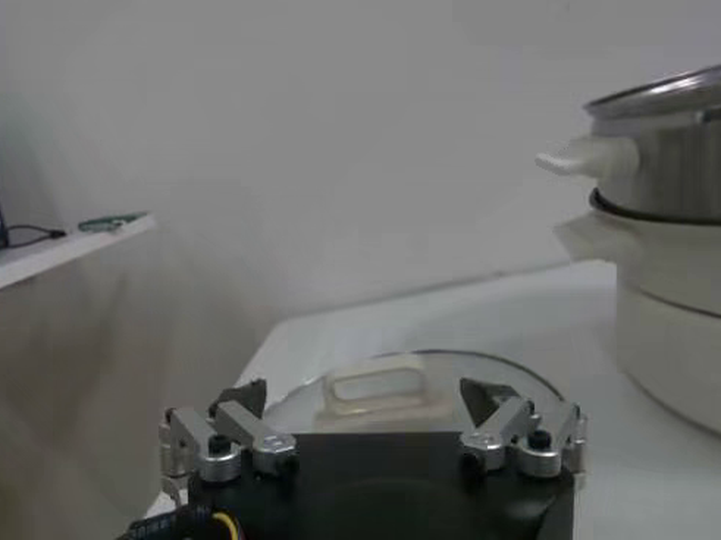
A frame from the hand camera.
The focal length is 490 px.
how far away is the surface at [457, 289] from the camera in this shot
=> Roughly 70.7 centimetres.
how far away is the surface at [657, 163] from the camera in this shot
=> Roughly 29.1 centimetres.
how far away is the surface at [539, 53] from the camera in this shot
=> Roughly 62.4 centimetres.
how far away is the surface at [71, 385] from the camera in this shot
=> Roughly 87.1 centimetres.
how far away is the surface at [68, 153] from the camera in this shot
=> Roughly 74.5 centimetres.
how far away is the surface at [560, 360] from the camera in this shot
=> Roughly 45.3 centimetres.
